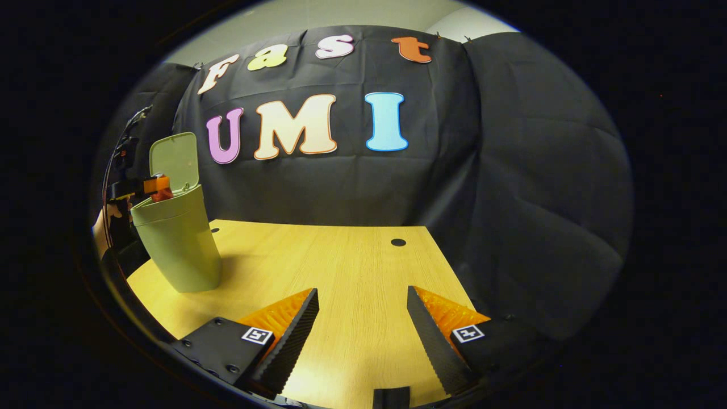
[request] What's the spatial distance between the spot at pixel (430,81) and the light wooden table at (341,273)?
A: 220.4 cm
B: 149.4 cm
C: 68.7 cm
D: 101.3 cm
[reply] D
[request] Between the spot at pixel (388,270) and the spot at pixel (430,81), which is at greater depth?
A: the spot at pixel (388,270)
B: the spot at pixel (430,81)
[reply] B
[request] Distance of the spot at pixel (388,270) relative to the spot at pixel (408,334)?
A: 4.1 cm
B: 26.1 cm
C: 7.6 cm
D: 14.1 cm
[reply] B
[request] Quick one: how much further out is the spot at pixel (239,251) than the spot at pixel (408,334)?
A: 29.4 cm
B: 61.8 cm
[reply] A
